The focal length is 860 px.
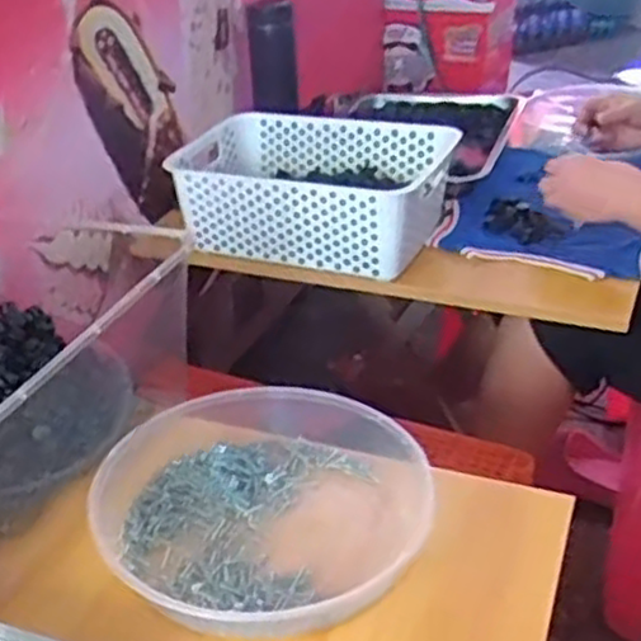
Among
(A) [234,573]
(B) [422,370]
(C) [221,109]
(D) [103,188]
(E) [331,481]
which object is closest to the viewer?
(A) [234,573]

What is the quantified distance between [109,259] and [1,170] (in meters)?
0.221

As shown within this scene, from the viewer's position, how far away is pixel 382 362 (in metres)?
1.538

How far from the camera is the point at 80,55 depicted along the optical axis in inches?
37.02

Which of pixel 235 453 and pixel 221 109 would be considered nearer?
pixel 235 453

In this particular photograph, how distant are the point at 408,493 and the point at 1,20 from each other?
57.3 cm

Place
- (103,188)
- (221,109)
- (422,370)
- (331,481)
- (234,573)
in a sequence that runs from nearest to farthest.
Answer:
(234,573), (331,481), (103,188), (221,109), (422,370)

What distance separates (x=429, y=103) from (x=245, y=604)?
1.051 m

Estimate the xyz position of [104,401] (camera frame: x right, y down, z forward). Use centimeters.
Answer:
(-17.6, 6.6, 68.0)

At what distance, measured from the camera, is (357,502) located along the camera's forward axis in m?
0.609

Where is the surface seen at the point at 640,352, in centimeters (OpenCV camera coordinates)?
(35.0, 3.8, 99.3)

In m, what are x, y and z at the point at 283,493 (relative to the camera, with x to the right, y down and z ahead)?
(-0.027, 0.124, 0.608)

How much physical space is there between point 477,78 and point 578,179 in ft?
3.135

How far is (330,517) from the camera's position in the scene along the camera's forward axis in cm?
59.5

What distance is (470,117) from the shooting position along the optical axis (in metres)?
1.377

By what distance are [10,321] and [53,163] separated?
26.8cm

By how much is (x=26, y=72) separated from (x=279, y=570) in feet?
1.893

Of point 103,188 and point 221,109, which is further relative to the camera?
point 221,109

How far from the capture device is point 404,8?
176.9 cm

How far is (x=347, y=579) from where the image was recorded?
1.748 feet

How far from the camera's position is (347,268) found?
3.193ft

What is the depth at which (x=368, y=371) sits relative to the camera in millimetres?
1561

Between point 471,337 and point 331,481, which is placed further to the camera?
point 471,337
